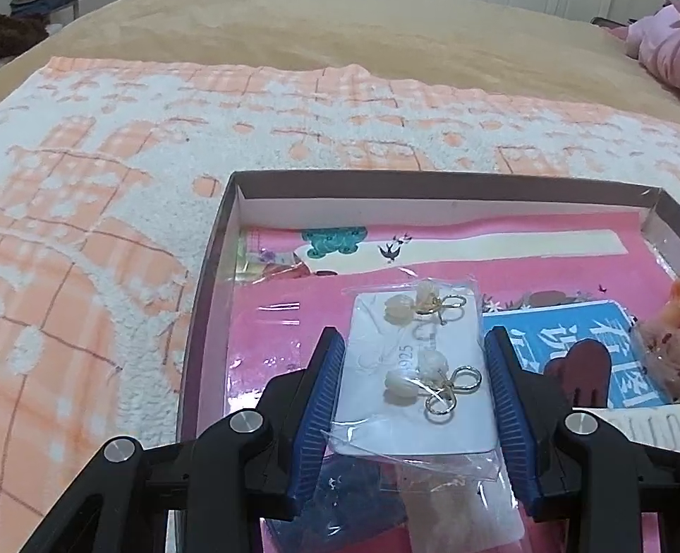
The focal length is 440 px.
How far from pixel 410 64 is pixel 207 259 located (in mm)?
461

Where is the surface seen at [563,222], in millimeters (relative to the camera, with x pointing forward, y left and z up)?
(262, -149, 35)

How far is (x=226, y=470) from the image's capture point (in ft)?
0.23

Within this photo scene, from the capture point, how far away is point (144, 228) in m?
0.24

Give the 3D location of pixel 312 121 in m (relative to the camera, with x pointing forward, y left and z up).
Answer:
(0.357, 0.026, 0.131)

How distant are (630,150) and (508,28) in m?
0.69

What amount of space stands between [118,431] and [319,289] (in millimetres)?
121

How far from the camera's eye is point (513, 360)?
97 mm

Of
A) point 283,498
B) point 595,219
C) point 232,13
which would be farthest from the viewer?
point 232,13

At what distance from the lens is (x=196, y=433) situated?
0.446 ft

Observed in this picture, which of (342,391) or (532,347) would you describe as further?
(532,347)

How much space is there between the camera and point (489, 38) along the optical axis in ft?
2.46

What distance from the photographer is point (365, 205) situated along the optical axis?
24.8cm

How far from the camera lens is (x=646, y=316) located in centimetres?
21.2

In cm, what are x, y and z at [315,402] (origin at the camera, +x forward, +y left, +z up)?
(9.4, 0.6, -2.8)

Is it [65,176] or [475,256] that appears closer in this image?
[475,256]

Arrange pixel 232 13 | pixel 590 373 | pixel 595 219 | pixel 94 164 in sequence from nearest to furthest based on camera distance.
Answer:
1. pixel 590 373
2. pixel 595 219
3. pixel 94 164
4. pixel 232 13

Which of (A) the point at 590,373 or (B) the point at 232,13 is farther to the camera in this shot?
(B) the point at 232,13

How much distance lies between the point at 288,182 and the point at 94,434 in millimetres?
163

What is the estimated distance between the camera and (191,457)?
7.8 centimetres

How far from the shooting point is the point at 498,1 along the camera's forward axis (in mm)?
2075

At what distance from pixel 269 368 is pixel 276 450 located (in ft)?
0.36

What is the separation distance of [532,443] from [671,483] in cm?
3.0
